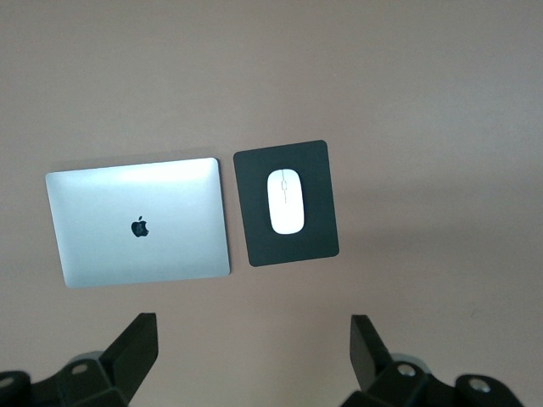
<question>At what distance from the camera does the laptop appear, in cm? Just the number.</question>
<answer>58.1</answer>
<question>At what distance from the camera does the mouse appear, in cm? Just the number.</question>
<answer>56.4</answer>
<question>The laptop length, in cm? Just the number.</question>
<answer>30.4</answer>
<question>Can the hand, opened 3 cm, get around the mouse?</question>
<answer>No.</answer>
